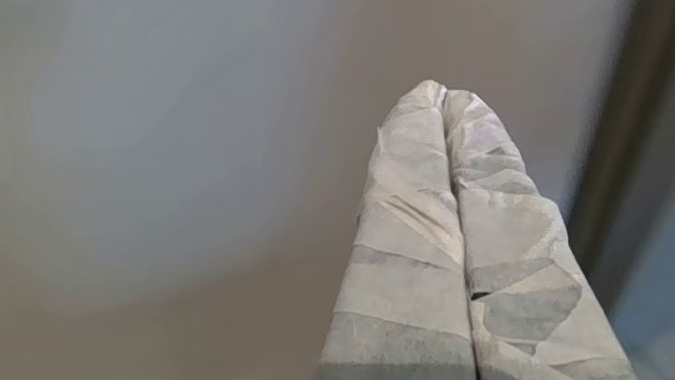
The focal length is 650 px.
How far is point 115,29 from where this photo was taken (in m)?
0.298

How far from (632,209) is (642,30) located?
233 millimetres

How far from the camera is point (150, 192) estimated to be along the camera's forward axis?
381mm

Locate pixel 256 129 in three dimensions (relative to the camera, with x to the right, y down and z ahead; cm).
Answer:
(-4.6, -3.5, 37.9)

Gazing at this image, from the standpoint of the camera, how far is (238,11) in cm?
32.0

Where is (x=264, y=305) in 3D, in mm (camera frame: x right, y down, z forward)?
(-55, 89, 517)

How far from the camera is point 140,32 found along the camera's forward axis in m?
0.305

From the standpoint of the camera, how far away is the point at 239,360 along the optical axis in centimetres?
56.2

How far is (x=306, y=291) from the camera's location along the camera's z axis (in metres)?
0.531

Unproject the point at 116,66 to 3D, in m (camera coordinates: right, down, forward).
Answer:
(-0.104, -0.059, 0.313)

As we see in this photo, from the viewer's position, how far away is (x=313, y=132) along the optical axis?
405 mm

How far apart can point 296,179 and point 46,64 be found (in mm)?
174

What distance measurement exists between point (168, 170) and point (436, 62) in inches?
7.20

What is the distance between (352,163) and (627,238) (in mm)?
441

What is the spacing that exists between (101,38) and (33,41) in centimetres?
2.8

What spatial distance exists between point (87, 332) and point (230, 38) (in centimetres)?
23.5

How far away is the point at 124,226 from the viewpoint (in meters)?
0.394

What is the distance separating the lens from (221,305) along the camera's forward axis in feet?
1.613
